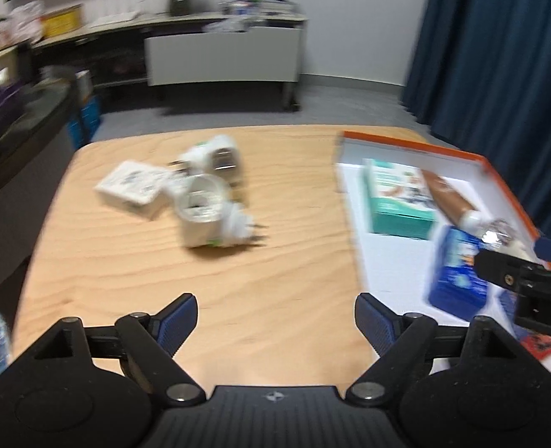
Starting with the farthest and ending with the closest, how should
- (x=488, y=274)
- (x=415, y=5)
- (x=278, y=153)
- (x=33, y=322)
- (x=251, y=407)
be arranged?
1. (x=415, y=5)
2. (x=278, y=153)
3. (x=33, y=322)
4. (x=488, y=274)
5. (x=251, y=407)

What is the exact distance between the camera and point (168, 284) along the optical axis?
0.838 feet

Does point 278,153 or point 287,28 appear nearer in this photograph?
point 278,153

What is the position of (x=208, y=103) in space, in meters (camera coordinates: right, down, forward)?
(-0.313, -0.565, 1.374)

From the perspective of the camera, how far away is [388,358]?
0.240 feet

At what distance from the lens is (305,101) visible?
1.491 m

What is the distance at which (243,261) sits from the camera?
28.2cm

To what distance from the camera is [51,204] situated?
46.8 centimetres

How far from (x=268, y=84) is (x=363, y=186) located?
140.7cm

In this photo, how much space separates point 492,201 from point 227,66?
1069 mm

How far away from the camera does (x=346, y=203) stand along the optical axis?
0.350 metres

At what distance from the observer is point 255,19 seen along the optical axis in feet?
3.451

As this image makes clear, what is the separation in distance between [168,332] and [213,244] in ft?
0.550

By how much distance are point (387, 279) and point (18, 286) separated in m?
0.582

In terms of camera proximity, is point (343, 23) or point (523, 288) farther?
point (343, 23)

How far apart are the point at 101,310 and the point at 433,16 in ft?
5.741

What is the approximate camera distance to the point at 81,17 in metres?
1.093

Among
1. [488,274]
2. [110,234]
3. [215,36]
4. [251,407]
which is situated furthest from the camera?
[215,36]

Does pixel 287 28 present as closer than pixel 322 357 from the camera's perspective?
No

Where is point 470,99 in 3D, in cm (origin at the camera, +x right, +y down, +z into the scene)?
(90.5, -58.2, 117.4)

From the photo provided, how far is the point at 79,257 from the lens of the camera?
0.864 ft

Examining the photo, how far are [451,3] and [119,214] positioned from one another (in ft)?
5.261

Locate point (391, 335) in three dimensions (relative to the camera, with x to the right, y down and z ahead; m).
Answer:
(0.041, 0.039, 0.100)
